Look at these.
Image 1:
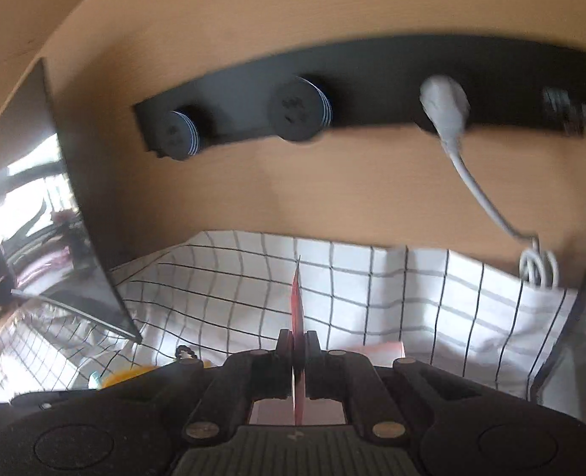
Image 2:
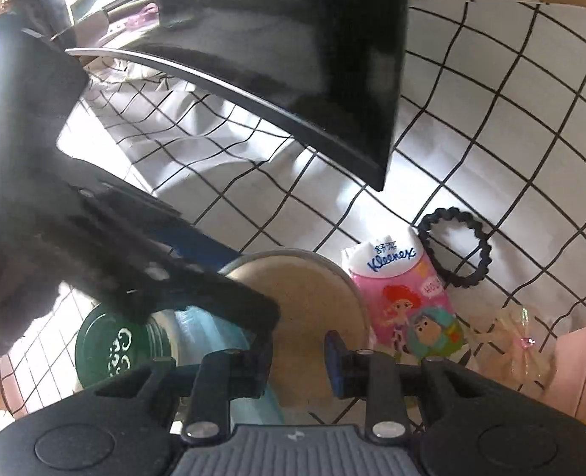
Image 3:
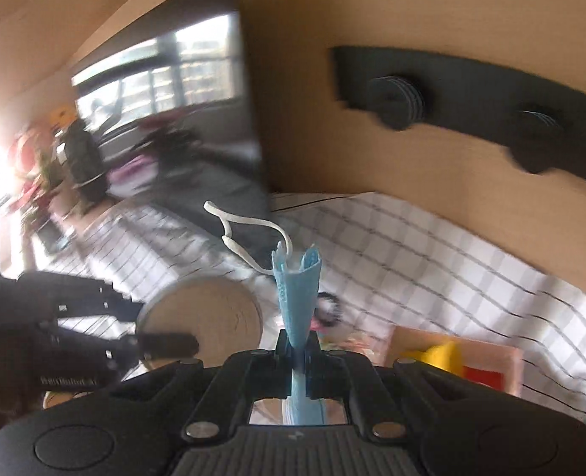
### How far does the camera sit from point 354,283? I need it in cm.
47.3

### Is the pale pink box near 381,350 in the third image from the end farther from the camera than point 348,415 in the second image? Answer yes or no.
yes

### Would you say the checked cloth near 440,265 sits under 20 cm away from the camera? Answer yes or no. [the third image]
no

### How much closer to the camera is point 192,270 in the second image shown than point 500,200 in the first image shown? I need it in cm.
14.0

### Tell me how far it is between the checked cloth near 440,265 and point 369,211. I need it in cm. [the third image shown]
13.5

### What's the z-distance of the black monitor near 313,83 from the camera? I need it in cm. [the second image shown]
14.3

